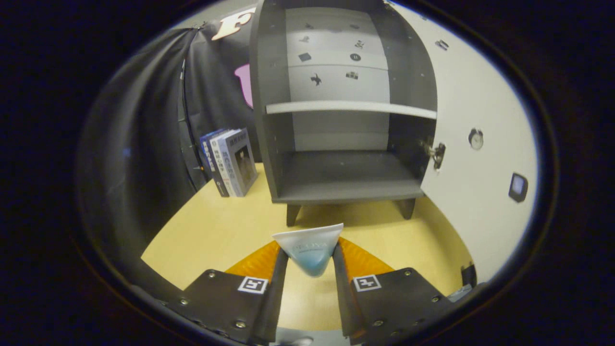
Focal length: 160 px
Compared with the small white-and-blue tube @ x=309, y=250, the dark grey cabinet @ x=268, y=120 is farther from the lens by 156 mm.
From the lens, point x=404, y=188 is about 301 mm away.
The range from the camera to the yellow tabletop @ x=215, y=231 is 370 mm.
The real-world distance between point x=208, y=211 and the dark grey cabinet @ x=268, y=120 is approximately 420 mm.
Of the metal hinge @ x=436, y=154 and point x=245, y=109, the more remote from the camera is point x=245, y=109.
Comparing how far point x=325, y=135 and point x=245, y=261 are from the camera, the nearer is point x=245, y=261.
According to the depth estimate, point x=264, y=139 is 255 mm from the camera.
